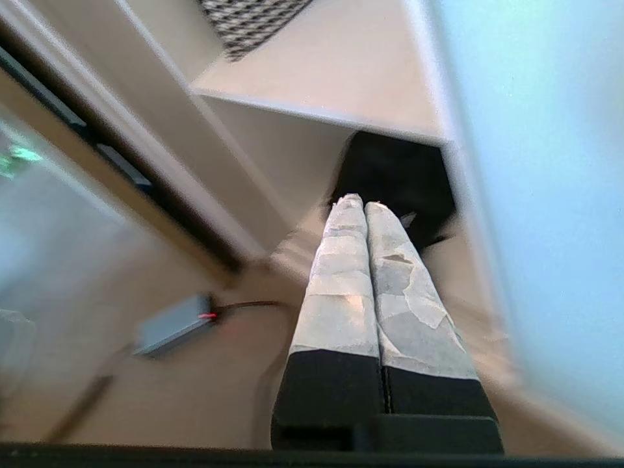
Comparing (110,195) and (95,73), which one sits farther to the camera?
(110,195)

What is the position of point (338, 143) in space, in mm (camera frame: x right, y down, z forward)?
(74, -244, 1122)

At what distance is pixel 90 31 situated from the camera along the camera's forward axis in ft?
2.24

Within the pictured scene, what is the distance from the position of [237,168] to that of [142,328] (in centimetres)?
58.0

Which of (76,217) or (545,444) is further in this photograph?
(76,217)

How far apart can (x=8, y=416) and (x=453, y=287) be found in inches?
56.37

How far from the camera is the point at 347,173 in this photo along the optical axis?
100.7 cm

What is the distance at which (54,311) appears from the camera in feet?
5.09

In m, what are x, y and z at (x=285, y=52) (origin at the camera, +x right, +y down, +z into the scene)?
(-0.045, -0.307, 0.704)

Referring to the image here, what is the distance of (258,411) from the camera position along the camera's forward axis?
0.95 meters

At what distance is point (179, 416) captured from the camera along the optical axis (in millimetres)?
1037

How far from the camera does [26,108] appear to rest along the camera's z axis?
739mm

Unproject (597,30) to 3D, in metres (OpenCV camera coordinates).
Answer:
(0.130, -0.093, 0.184)

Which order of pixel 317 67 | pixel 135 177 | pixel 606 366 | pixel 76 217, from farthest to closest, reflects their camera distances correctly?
1. pixel 76 217
2. pixel 135 177
3. pixel 317 67
4. pixel 606 366

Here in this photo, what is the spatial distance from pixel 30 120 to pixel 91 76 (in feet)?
0.49

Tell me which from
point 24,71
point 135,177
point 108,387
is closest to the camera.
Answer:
point 24,71

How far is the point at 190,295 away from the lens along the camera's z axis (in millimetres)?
1276

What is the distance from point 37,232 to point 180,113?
5.268ft

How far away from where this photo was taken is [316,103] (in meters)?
0.57

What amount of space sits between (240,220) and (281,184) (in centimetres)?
13.5

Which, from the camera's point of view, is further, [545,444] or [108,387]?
[108,387]

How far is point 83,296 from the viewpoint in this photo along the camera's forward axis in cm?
153.0

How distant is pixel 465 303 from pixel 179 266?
36.77 inches
